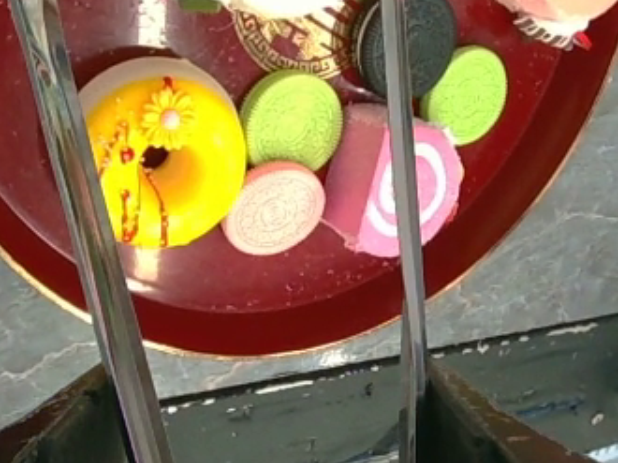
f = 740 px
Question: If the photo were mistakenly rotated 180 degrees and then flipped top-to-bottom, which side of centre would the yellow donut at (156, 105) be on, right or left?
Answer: Right.

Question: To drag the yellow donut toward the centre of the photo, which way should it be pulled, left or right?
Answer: Right.

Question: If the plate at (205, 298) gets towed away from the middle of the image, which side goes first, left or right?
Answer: Left.

